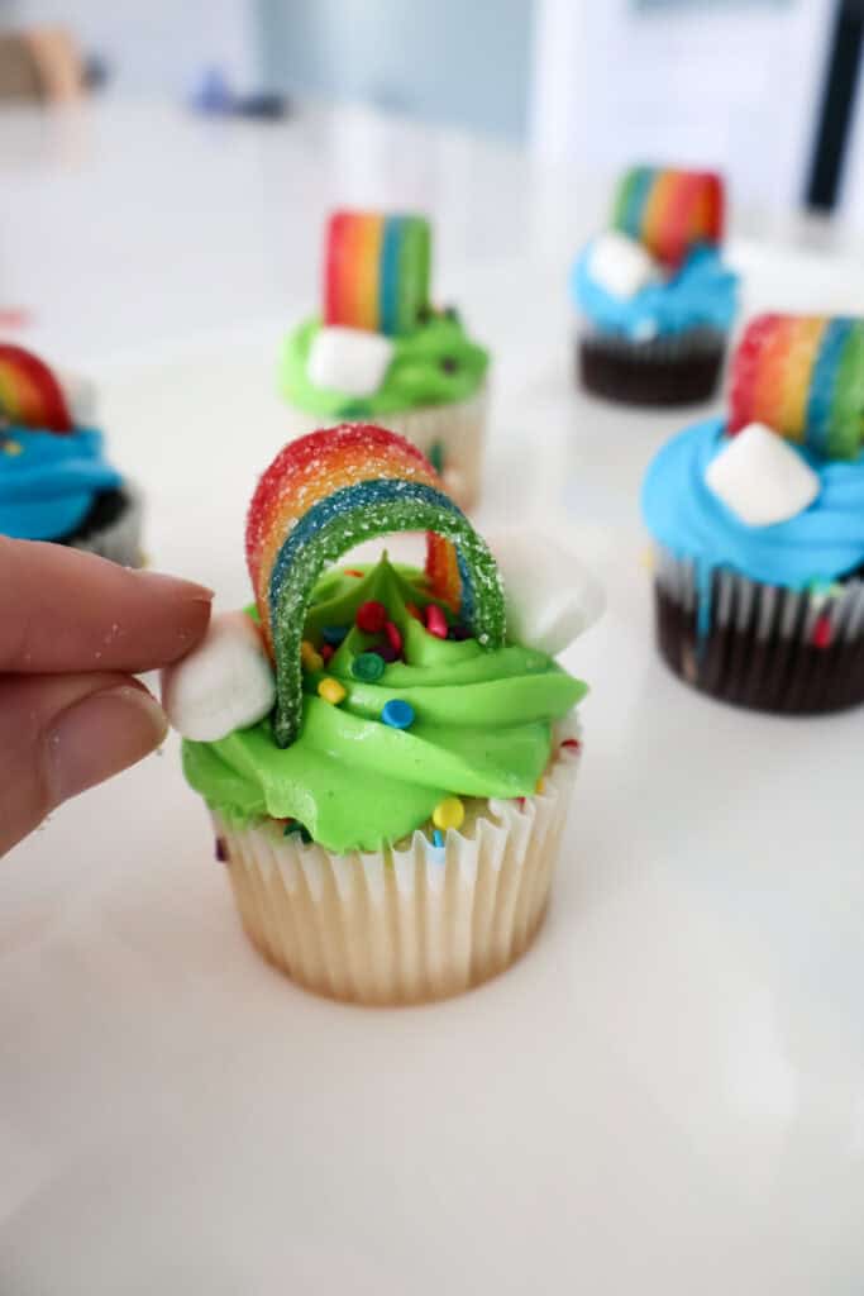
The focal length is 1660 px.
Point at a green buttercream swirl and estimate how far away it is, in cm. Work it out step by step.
Pixel: (373, 754)
Opposite edges: (199, 790), (580, 681)
Span in the image = √((580 - 199)² + (790 - 681)²) = 396 px
Physical span ≈ 7.7 cm
Depth = focal length × physical span / span in the image = 1660 × 7.7 / 396 = 32.3 cm
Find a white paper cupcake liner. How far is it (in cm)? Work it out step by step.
Pixel: (402, 899)
Opposite edges: (248, 932), (553, 865)
Span in the image = √((553 - 248)² + (932 - 865)²) = 312 px
Physical span ≈ 6.3 cm
Depth = focal length × physical span / span in the image = 1660 × 6.3 / 312 = 33.5 cm
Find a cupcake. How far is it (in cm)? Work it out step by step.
Pixel: (383, 729)
Opposite edges: (364, 425), (399, 1001)
Span in the image = √((399 - 364)² + (1001 - 425)²) = 577 px
Physical span ≈ 11.3 cm
Depth = focal length × physical span / span in the image = 1660 × 11.3 / 577 = 32.5 cm
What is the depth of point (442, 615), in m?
0.336
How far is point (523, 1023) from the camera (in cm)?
34.0
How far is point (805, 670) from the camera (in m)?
0.413
